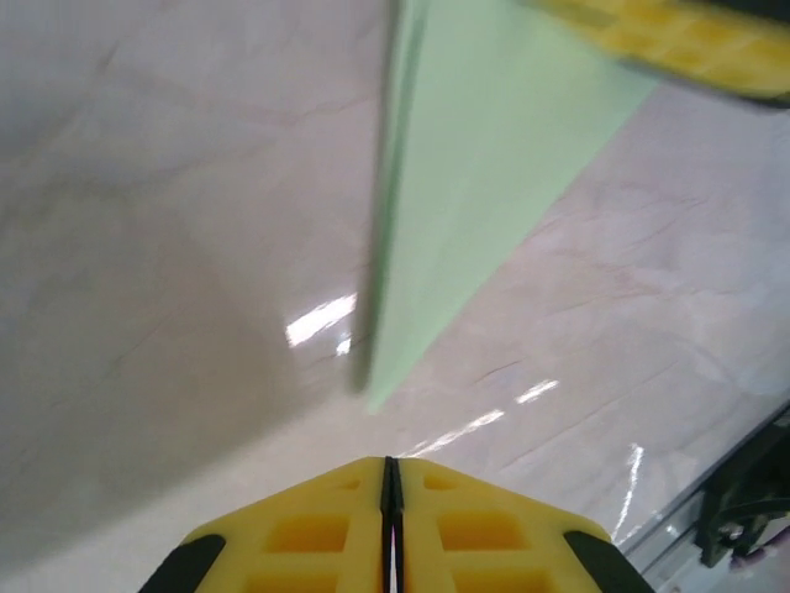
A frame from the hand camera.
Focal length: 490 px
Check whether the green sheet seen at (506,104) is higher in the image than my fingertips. yes
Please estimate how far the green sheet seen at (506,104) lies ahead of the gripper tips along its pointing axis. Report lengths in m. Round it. roughly 0.05 m
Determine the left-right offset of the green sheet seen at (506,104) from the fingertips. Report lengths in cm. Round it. 3 cm right
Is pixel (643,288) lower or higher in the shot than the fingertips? higher
